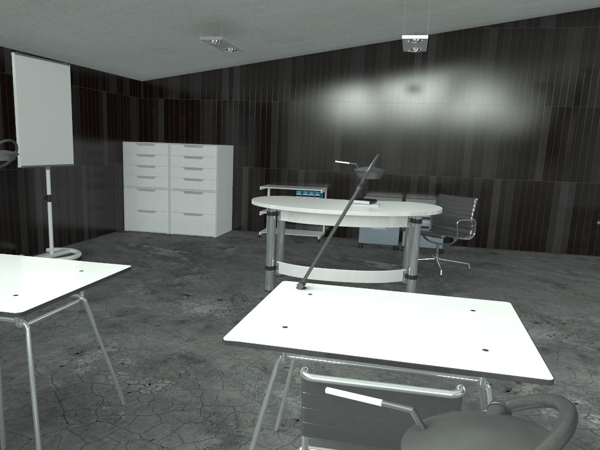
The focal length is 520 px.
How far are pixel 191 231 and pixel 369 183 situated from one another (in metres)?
2.37

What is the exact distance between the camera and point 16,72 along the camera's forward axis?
4.40 metres

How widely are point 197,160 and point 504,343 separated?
5.42m

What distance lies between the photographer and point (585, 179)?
616 centimetres

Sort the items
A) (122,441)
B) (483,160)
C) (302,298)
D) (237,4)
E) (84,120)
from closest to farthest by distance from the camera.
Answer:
(302,298) → (122,441) → (237,4) → (84,120) → (483,160)

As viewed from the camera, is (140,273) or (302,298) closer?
(302,298)

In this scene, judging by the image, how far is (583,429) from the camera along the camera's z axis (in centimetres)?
236

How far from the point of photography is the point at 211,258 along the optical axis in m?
5.43

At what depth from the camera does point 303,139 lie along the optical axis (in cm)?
679

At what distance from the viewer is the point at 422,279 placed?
4901mm

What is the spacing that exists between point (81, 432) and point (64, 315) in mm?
1564

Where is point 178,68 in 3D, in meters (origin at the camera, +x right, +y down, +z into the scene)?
(-1.54, -1.98, 6.56)

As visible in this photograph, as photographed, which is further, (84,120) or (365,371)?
(84,120)

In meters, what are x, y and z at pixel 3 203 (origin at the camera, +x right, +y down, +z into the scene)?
(-2.76, -0.20, 4.84)

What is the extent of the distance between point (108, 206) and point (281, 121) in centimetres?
246

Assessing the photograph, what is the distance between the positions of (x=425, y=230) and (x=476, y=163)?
165cm

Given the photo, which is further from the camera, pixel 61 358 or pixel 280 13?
pixel 280 13

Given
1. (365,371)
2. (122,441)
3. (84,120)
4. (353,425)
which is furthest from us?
(84,120)

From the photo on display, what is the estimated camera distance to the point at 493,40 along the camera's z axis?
6.17m

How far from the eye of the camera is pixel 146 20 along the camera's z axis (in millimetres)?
4444

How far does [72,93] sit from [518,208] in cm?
536

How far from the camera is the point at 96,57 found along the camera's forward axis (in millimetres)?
5508

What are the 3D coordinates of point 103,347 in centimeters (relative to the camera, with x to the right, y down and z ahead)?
(-87, 54, 230)
